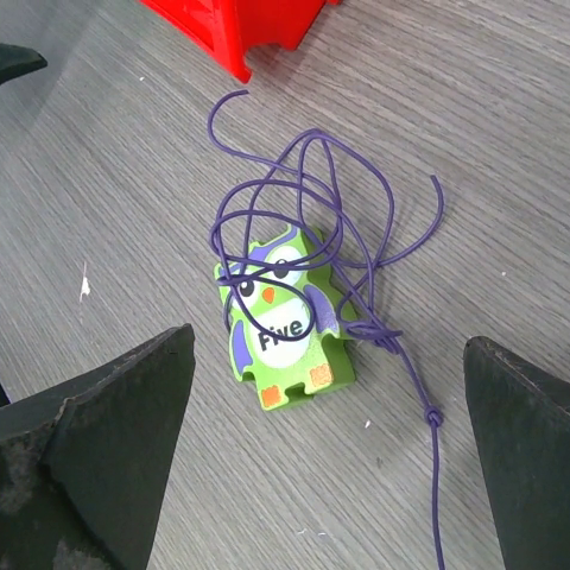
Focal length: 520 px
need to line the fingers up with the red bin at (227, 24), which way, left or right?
left
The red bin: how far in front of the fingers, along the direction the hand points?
~5.2 inches
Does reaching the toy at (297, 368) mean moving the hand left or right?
left
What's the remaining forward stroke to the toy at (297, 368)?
~0.8 inches
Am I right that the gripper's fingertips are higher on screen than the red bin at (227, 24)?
no
